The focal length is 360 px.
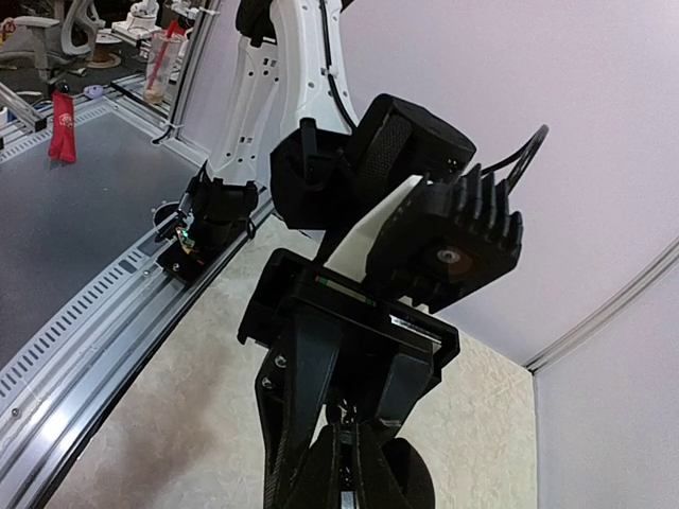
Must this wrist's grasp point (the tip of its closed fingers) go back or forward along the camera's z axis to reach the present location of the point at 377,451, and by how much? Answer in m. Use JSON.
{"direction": "back", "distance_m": 0.017}

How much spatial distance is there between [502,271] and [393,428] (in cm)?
7.2

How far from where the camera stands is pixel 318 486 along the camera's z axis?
6.4 centimetres

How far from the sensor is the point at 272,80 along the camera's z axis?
39.7 cm

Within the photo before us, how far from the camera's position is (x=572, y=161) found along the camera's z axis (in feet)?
1.753

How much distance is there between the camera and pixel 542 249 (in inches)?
25.32

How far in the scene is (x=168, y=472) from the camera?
12.72 inches

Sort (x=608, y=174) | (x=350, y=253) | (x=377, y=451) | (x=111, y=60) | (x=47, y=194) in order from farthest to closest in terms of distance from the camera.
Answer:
(x=111, y=60), (x=608, y=174), (x=47, y=194), (x=350, y=253), (x=377, y=451)

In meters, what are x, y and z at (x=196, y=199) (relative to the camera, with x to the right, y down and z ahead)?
(-0.197, -0.073, 0.464)

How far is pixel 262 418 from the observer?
5.78 inches

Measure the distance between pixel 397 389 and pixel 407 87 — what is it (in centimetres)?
54.3

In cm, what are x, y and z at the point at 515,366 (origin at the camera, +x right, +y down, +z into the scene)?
(40.2, 26.2, 74.5)

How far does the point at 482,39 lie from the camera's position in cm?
47.5

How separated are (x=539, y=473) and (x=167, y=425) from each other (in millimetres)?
678

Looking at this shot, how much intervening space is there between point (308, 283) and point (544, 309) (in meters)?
0.739

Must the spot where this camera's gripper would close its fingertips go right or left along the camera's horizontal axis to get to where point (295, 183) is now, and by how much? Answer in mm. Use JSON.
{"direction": "left", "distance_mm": 34}

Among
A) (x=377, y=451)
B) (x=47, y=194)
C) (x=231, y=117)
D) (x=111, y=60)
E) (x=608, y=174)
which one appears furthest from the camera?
(x=111, y=60)

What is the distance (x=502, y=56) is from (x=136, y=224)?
652mm

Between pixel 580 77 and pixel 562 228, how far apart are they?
0.285 meters

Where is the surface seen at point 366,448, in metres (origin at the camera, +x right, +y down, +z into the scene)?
(0.006, 0.046, 0.078)

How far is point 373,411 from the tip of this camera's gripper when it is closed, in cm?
3.8

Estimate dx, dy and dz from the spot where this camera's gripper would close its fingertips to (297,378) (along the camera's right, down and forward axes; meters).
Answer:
(-0.017, -0.008, 0.031)

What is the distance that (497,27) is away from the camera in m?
0.455

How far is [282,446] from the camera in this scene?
0.108 m

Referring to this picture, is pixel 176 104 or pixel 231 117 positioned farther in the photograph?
pixel 176 104

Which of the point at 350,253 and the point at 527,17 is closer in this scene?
the point at 350,253

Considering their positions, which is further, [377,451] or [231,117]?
[231,117]
